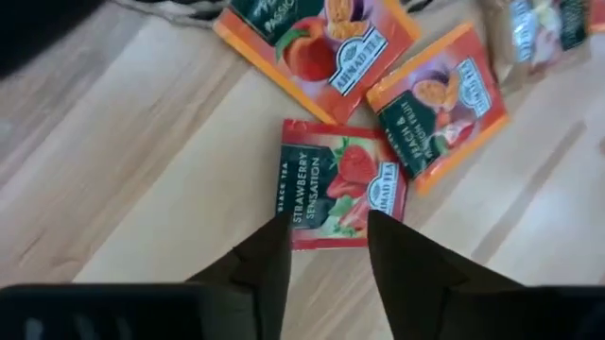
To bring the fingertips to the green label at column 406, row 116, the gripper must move 44 mm to the right, 28 mm up and 65 mm forward.
